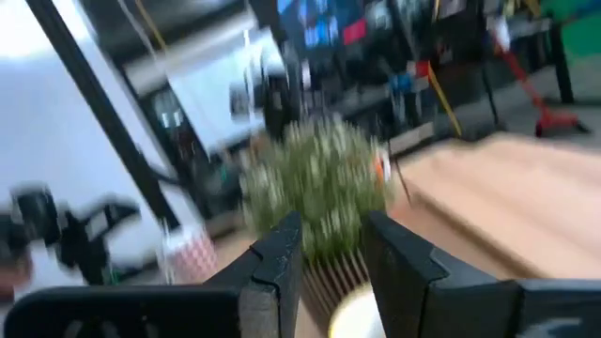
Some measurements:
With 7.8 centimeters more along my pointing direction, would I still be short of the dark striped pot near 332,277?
Yes.
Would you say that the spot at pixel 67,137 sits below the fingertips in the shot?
No.
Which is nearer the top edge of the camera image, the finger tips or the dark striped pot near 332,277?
The finger tips.
